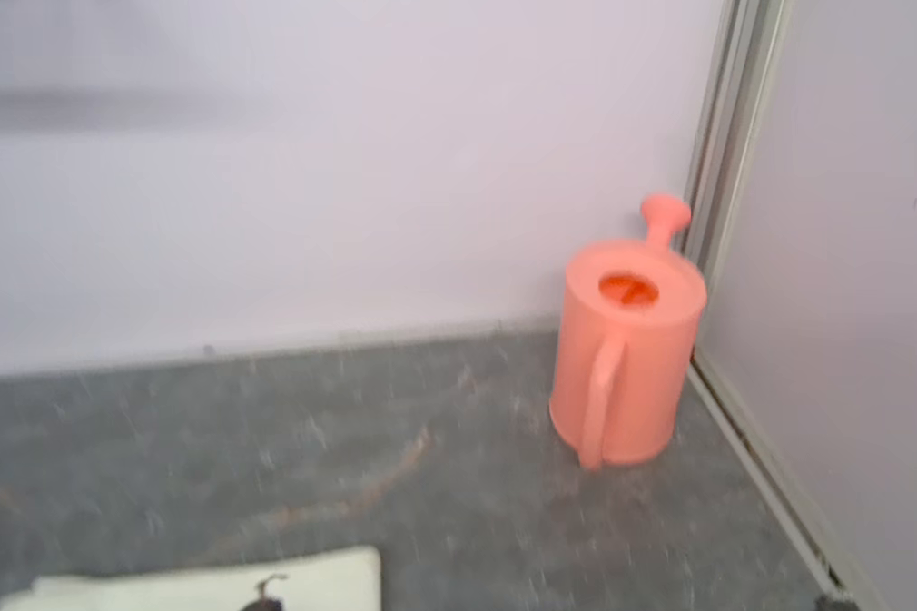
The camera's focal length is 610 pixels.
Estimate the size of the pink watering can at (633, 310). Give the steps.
Physical span ≈ 19.9 cm
Edge pixels: (614, 465), (647, 197)
Span in the image = sqrt((647 - 614)^2 + (465 - 197)^2) = 270 px
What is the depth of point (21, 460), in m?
0.401
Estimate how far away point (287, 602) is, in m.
0.336
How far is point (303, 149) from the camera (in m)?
0.456
